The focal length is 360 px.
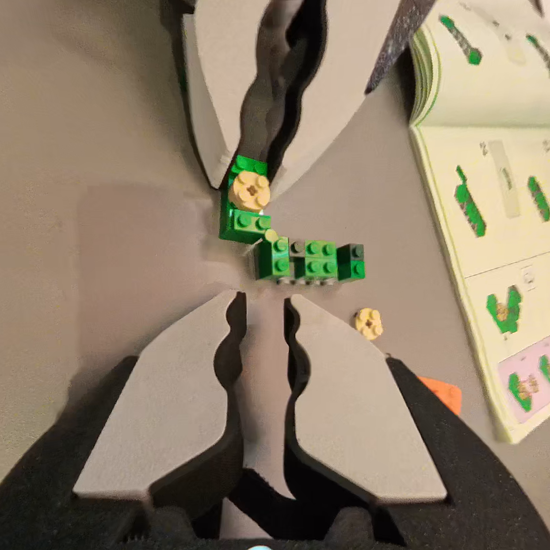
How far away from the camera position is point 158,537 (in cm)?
5.0

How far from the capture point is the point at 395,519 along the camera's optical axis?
0.180ft

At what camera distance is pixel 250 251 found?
161mm

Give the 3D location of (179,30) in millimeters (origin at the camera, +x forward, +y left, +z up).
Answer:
(172, 43, 104)

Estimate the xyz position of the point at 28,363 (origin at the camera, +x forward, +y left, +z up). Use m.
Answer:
(0.112, 0.081, -0.030)

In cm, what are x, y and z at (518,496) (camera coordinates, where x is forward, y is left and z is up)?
(5.9, -4.3, -3.9)

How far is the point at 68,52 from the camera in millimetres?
146

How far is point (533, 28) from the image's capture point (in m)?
0.28

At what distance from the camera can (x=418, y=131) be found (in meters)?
0.23

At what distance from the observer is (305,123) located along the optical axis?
0.479 ft

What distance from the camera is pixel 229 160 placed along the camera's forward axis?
0.14 meters

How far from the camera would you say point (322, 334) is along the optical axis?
0.10 m

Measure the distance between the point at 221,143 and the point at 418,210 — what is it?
0.434 feet
